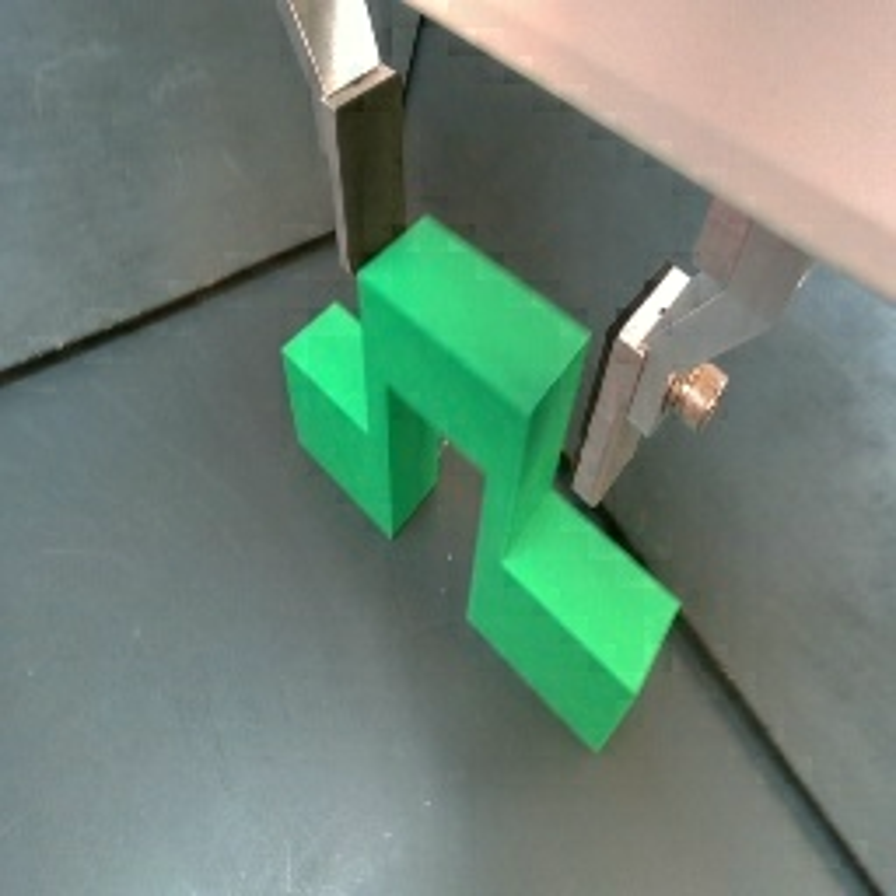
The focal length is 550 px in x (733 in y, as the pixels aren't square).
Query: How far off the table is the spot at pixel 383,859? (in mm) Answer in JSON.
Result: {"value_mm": 0}
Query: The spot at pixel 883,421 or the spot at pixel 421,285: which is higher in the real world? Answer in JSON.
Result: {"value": "spot at pixel 421,285"}
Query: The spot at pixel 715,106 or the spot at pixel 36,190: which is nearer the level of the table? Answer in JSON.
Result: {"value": "spot at pixel 36,190"}
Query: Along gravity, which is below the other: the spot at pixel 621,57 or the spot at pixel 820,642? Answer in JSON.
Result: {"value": "spot at pixel 820,642"}
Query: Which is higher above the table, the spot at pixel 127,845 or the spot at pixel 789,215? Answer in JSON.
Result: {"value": "spot at pixel 789,215"}
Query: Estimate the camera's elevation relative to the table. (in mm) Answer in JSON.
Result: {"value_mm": 201}
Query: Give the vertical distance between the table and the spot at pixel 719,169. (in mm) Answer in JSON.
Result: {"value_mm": 168}
